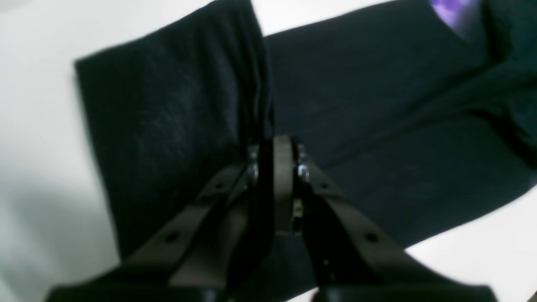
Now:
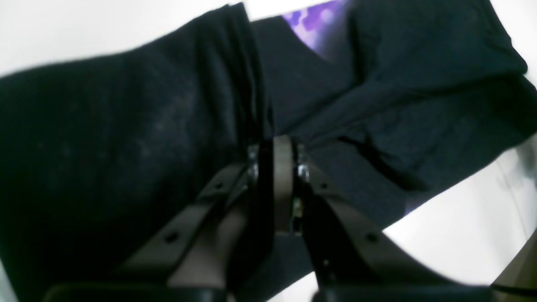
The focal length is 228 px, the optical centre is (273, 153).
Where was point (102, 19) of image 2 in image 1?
out of view
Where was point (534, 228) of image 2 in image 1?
out of view
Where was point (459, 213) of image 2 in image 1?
out of view
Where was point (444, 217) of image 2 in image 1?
out of view
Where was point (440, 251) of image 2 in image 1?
out of view
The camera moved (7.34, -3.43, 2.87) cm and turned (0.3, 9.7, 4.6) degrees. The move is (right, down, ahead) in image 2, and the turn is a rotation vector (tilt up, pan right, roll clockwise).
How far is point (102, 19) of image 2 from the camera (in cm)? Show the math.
Same point in image 1: out of view, so can't triangulate
Depth: about 15.9 cm
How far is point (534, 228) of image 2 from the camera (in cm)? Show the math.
Same point in image 1: out of view, so can't triangulate
Depth: about 20.7 cm
